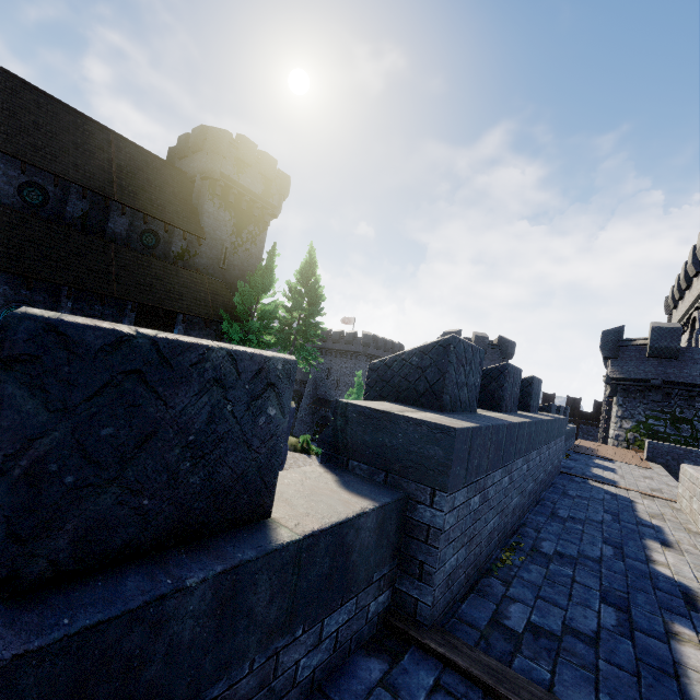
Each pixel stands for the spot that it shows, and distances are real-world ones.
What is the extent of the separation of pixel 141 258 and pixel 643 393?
3224 cm

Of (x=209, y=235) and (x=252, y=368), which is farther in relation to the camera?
(x=209, y=235)

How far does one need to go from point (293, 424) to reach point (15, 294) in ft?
170

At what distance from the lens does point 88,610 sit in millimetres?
1202

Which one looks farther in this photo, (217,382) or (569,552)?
(569,552)

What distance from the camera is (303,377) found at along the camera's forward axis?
61188mm

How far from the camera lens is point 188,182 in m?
27.8

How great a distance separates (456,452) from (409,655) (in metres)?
1.51

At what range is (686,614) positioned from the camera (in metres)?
3.81

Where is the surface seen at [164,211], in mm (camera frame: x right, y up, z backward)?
(-12804, 9555, -24172)

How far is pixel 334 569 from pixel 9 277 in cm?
2156

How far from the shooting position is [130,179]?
2311cm

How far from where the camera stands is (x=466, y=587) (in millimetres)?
3568

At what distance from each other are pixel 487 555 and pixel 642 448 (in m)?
23.8

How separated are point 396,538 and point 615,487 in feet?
33.3

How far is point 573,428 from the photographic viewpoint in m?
17.8

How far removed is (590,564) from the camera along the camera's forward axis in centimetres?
466

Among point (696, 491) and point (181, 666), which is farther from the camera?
point (696, 491)

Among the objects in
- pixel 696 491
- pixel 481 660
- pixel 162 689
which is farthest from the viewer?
pixel 696 491

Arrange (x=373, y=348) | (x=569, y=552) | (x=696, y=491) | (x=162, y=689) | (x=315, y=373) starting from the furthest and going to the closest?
(x=315, y=373)
(x=373, y=348)
(x=696, y=491)
(x=569, y=552)
(x=162, y=689)

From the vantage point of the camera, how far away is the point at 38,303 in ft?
56.2

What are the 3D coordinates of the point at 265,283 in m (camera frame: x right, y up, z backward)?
(-5.59, 4.36, -23.06)

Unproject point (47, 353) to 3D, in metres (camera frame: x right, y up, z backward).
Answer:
(-1.05, -0.01, -1.21)
